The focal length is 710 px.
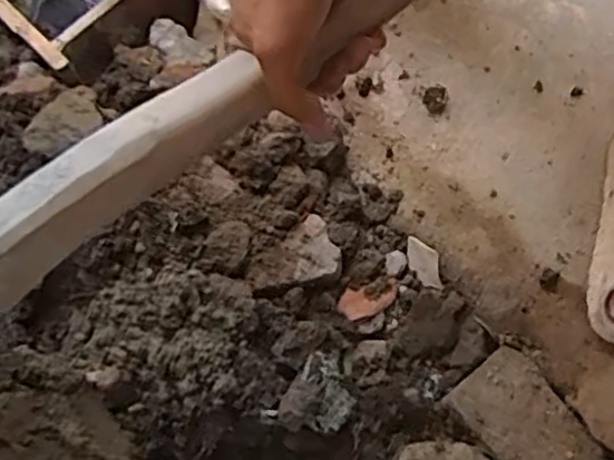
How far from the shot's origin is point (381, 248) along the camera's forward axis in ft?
2.851

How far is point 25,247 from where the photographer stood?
0.420 metres

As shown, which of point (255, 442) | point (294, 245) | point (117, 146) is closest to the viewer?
point (117, 146)

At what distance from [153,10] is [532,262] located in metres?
0.594

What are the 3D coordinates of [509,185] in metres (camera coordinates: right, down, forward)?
(0.251, -0.054, 0.859)

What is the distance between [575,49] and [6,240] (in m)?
0.764

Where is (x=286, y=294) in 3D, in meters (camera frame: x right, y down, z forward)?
(-0.020, 0.073, 0.795)

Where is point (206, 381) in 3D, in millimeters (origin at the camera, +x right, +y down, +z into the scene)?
(-90, 141, 662)

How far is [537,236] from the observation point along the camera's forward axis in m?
0.830

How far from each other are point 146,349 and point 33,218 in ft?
0.877

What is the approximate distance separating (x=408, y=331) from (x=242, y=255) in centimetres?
21.6

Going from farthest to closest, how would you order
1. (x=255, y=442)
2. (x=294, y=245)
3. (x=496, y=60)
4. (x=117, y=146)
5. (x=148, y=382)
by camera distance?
(x=496, y=60)
(x=294, y=245)
(x=255, y=442)
(x=148, y=382)
(x=117, y=146)

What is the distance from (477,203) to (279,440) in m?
0.369

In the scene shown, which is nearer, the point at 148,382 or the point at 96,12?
the point at 148,382

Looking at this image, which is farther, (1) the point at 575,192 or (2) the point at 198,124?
(1) the point at 575,192

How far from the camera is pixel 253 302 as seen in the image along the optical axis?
0.757 metres

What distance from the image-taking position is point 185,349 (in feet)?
2.209

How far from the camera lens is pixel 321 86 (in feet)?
1.548

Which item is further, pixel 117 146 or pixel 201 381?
pixel 201 381

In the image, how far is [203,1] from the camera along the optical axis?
3.268 feet

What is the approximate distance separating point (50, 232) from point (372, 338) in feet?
1.581

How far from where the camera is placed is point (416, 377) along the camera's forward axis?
32.17 inches

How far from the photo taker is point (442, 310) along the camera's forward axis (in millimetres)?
808
